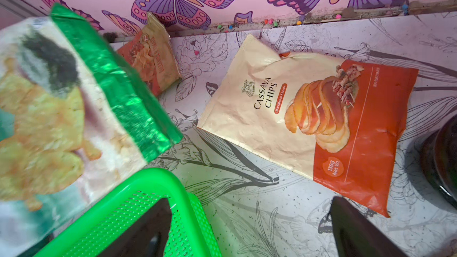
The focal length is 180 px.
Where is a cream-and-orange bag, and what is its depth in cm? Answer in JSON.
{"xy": [315, 111], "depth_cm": 28.0}
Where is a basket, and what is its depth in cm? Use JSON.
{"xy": [86, 241], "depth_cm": 26.4}
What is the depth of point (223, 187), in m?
0.302
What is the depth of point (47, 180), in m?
0.154
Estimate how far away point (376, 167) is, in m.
0.230
